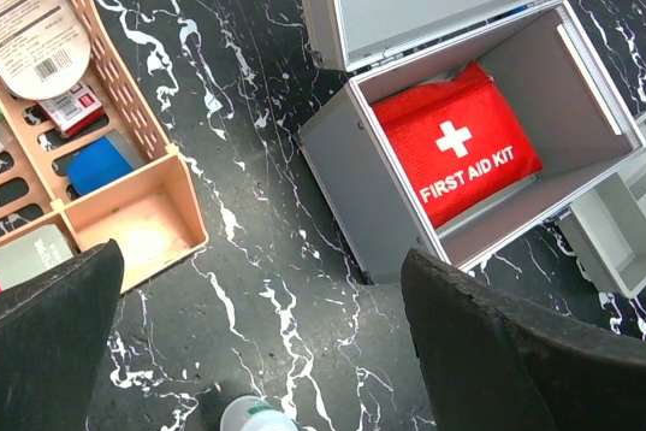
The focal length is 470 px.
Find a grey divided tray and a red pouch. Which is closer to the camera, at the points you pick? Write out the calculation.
Grey divided tray: at (608, 225), depth: about 54.0 cm
Red pouch: at (461, 145), depth: about 45.1 cm
Depths: 45.1 < 54.0
Answer: red pouch
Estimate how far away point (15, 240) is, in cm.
27.7
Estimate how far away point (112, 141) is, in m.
0.37
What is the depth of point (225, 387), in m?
0.38
